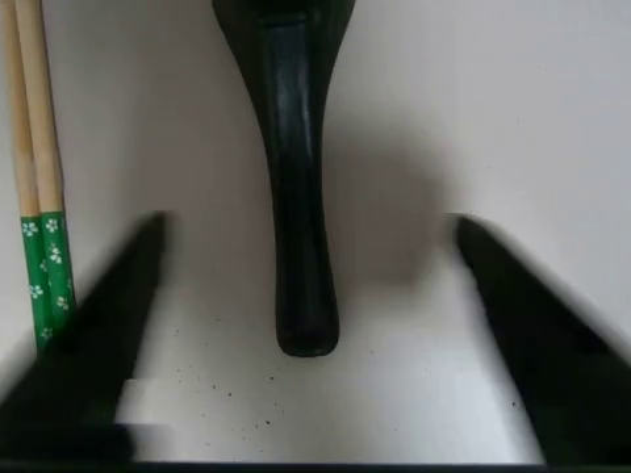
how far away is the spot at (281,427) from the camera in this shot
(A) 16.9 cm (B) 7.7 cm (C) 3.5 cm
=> A
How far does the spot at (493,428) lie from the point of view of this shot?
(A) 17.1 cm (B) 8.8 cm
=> A
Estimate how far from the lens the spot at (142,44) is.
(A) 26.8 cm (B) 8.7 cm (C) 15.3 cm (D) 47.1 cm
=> C
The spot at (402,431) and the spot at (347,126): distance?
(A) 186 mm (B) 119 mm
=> B
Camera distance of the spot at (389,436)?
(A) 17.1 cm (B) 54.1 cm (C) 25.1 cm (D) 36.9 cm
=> A
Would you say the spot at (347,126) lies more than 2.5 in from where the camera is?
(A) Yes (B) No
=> A
